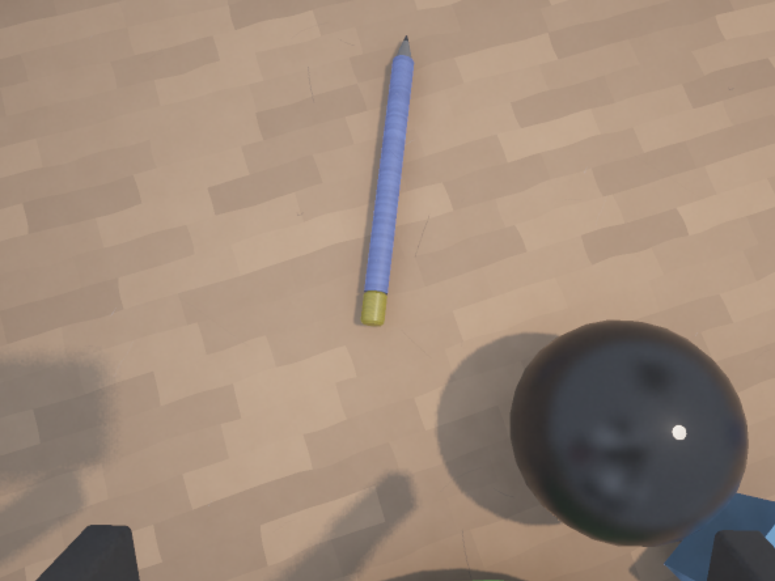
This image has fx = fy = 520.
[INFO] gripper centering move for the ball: 5 cm right, 0 cm up.
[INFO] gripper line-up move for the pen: 1 cm left, 6 cm up.
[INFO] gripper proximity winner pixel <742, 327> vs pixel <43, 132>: Pixel <742, 327>.
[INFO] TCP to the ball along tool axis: 4 cm.
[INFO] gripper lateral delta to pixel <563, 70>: 6 cm right.
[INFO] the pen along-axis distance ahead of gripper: 13 cm.
